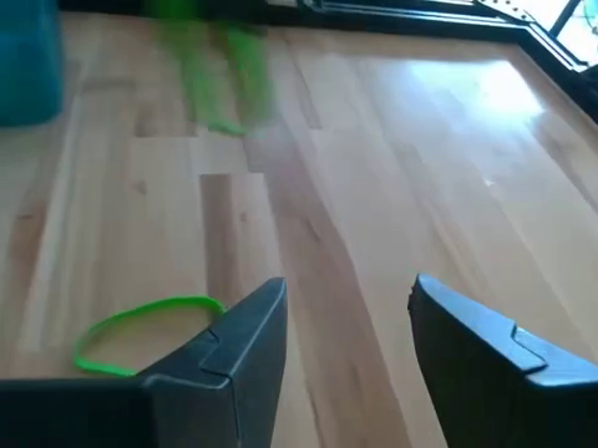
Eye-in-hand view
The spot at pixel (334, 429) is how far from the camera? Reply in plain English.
18.9 cm or so.
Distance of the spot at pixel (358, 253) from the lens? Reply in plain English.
Estimated at 25.7 cm.
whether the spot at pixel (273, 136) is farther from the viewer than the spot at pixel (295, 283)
yes
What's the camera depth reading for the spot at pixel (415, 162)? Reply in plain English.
Around 32.5 cm.
